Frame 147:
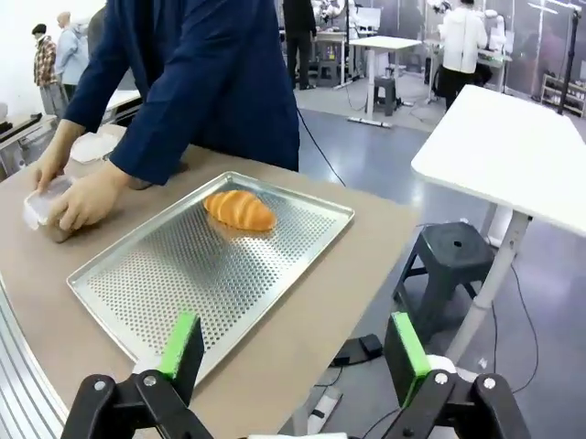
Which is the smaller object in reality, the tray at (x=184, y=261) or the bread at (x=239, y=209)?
the bread

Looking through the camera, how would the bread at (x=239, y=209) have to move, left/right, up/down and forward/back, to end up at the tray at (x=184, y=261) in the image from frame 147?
left by 81 millimeters, then down by 81 millimeters, then back by 40 millimeters

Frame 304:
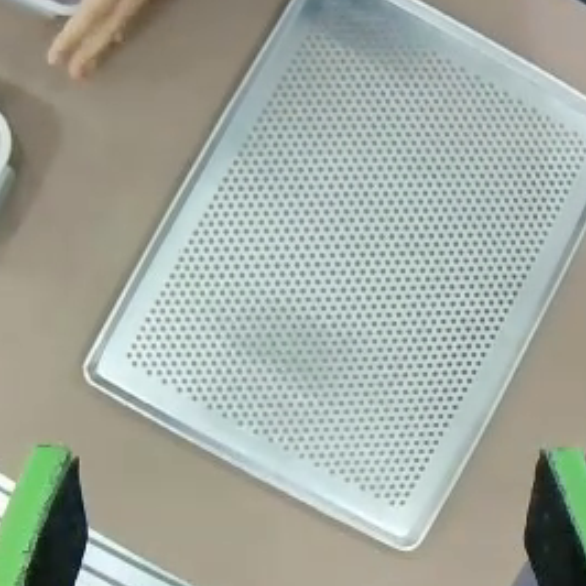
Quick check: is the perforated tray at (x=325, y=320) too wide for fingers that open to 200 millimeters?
yes

